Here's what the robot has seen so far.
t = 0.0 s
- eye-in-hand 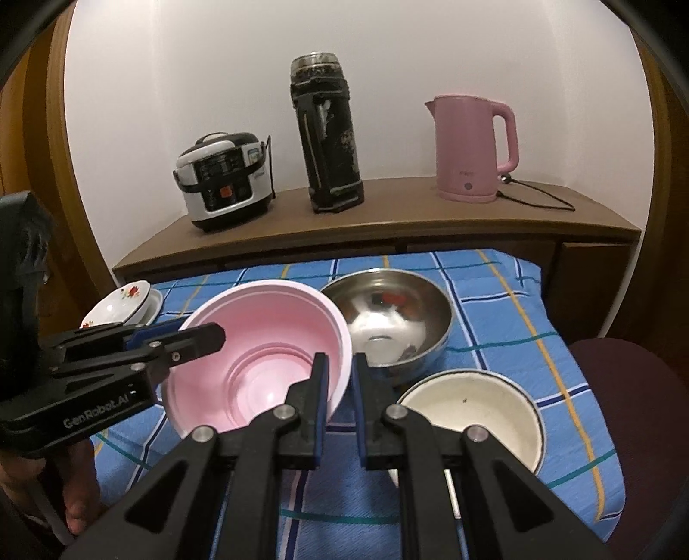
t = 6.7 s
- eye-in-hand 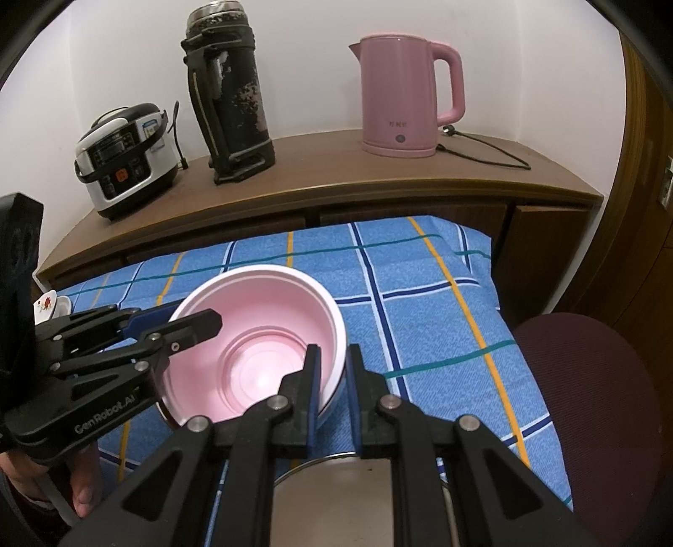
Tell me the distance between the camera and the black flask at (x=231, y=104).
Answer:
29.8 centimeters
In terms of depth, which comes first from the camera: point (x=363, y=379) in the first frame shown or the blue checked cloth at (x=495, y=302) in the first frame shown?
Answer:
point (x=363, y=379) in the first frame shown
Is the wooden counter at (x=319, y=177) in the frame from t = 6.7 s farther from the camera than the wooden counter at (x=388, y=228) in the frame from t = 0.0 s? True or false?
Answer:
false
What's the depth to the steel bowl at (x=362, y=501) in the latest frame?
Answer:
11.7 centimeters
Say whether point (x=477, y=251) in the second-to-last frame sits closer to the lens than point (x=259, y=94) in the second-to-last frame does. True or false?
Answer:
true
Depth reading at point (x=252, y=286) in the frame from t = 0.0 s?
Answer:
17.0 centimeters
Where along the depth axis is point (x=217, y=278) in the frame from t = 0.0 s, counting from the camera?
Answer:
44.2 centimeters
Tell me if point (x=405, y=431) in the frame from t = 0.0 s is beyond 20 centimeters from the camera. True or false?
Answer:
false
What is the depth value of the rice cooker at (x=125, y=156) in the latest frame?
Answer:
30.5 centimeters
